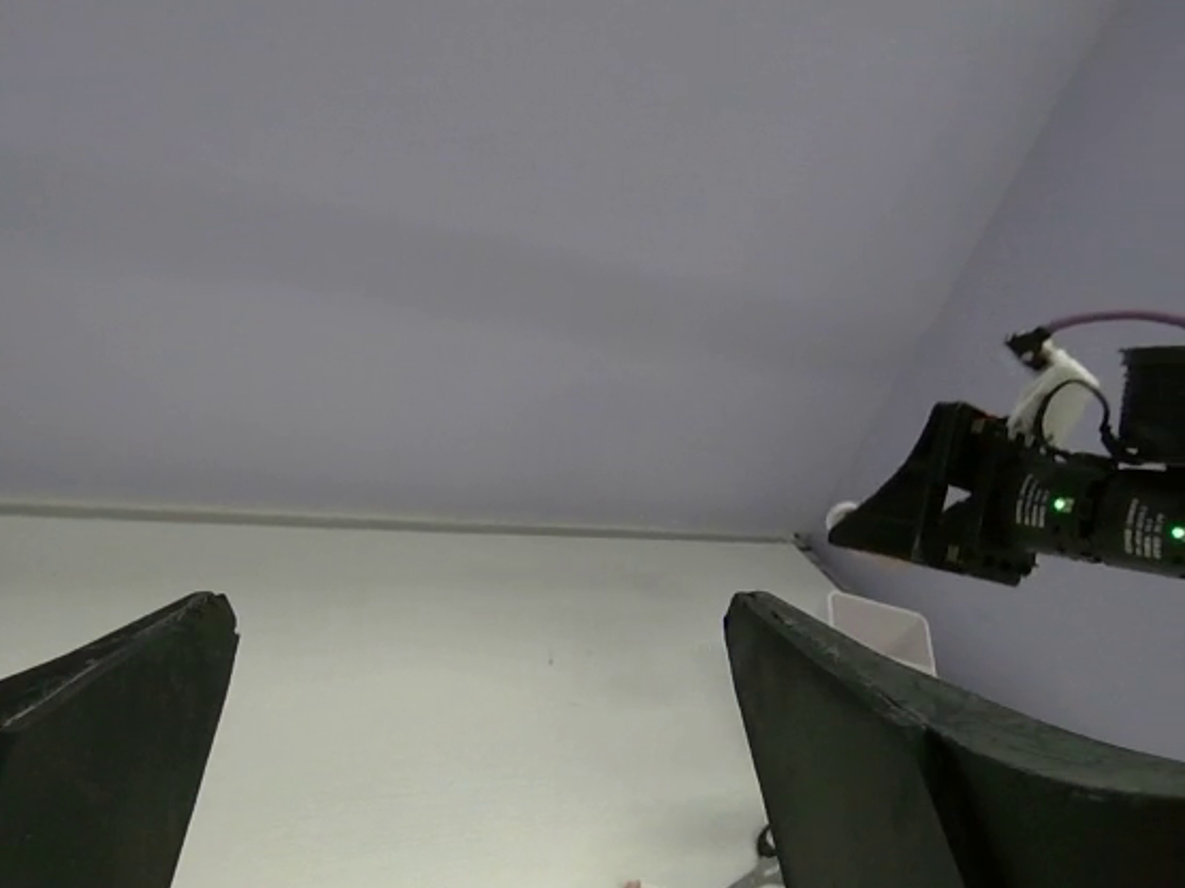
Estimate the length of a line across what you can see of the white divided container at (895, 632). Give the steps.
Actual size: about 10.0 cm
Edges: (826, 601), (932, 647)
Apparent size = sqrt((932 - 826)^2 + (647 - 601)^2) = 116 px
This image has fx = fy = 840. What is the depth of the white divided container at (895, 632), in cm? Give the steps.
Distance from the camera = focal length * actual size / apparent size = 840 * 10.0 / 116 = 72.4 cm
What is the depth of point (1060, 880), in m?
0.061
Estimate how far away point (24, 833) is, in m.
0.087
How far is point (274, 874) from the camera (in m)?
0.493
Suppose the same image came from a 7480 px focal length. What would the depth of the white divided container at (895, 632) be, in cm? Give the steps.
Distance from the camera = focal length * actual size / apparent size = 7480 * 10.0 / 116 = 644.8 cm
